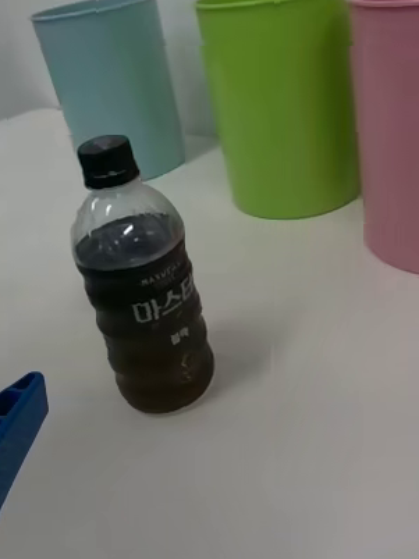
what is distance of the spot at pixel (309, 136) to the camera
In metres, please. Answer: I'd estimate 0.526 m.
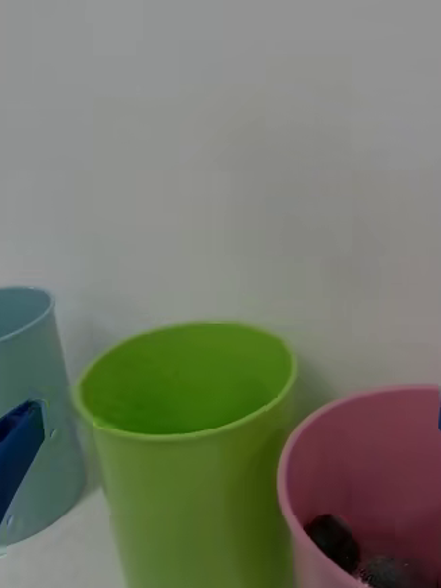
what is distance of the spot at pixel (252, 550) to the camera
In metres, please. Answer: I'd estimate 0.382 m.
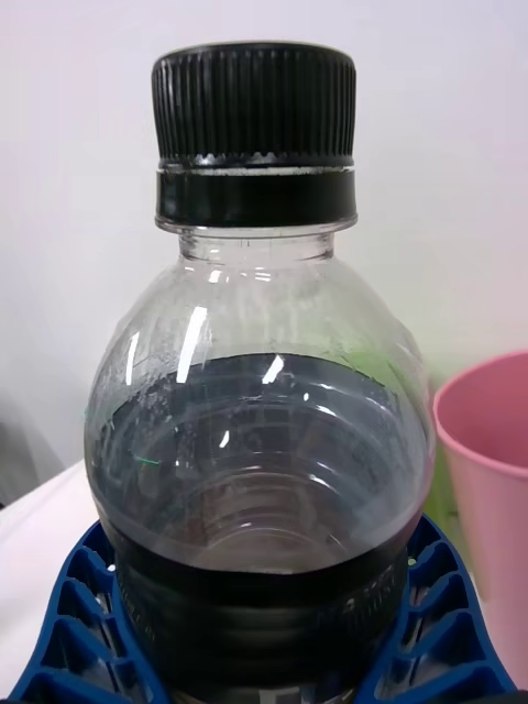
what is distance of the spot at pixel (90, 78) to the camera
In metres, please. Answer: I'd estimate 0.573 m.
